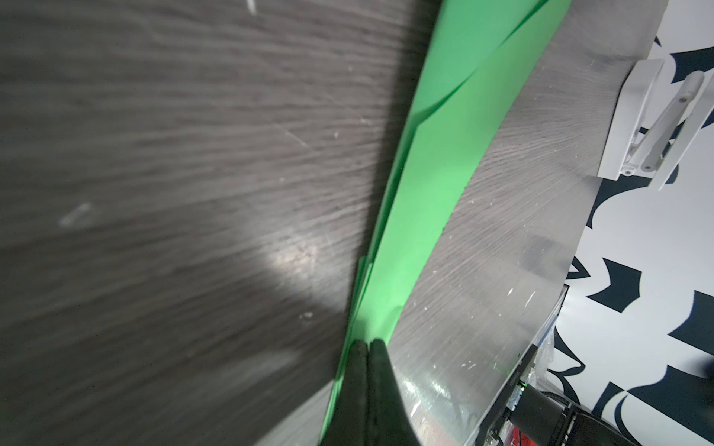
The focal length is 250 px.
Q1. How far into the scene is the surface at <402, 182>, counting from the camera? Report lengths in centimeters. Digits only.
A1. 8.1

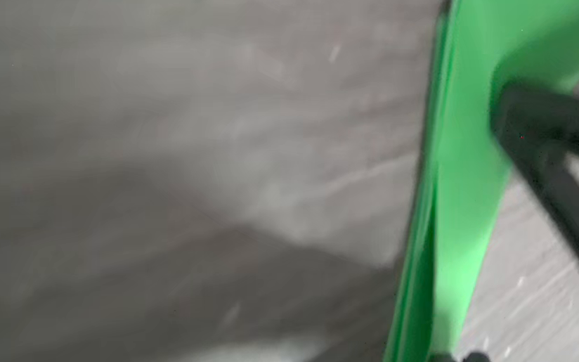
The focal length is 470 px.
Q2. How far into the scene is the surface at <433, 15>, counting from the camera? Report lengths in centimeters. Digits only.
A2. 7.8

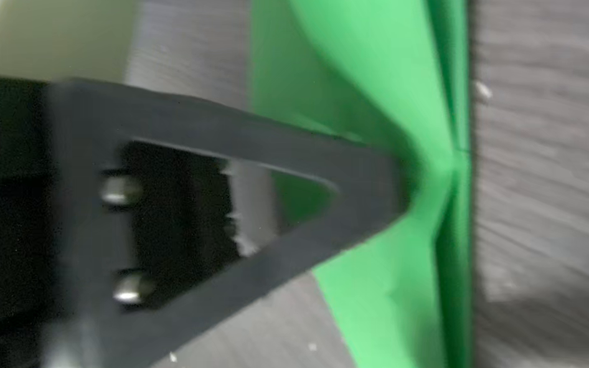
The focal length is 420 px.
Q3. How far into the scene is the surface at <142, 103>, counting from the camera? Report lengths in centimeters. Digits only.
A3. 10.1

